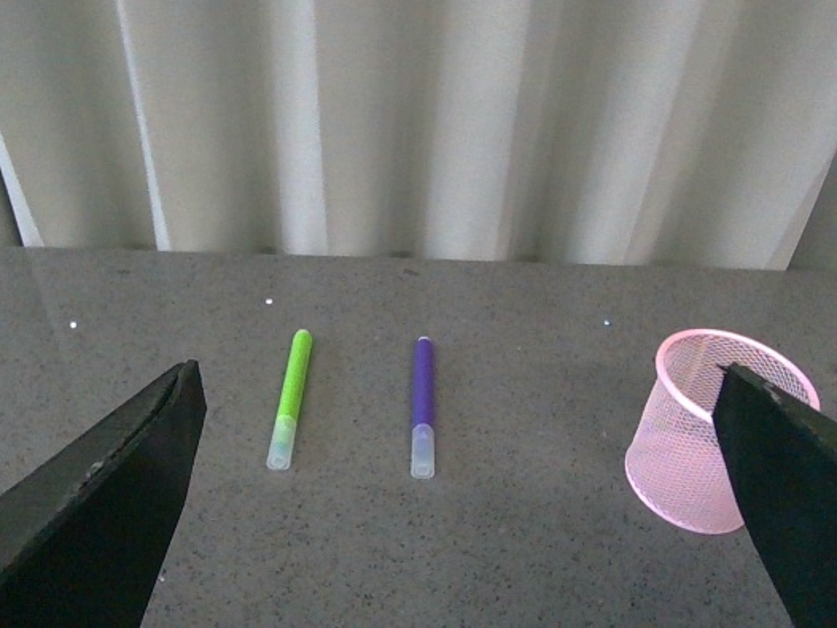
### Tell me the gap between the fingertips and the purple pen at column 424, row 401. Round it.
38 cm.

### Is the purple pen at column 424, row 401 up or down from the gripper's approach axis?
Down.

